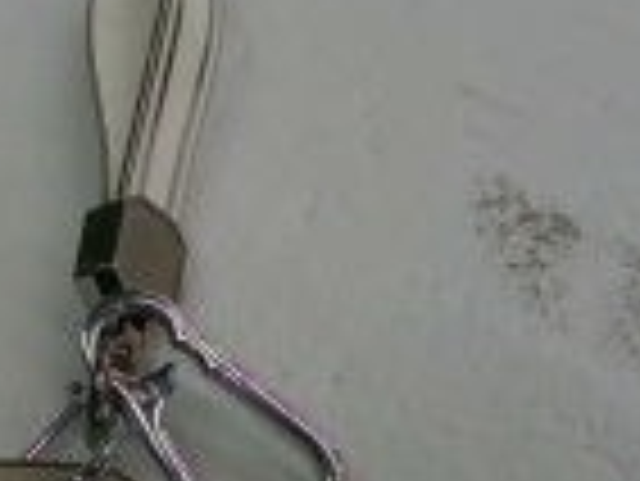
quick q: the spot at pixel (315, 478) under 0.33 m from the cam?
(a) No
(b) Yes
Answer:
b
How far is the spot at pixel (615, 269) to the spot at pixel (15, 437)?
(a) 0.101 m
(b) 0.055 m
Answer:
a
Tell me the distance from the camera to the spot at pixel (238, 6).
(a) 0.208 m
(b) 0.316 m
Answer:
a
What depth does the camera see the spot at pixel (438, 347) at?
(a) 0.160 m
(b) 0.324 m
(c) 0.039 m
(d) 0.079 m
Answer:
a
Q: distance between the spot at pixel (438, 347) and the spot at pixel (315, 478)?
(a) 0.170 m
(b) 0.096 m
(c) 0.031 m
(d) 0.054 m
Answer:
c
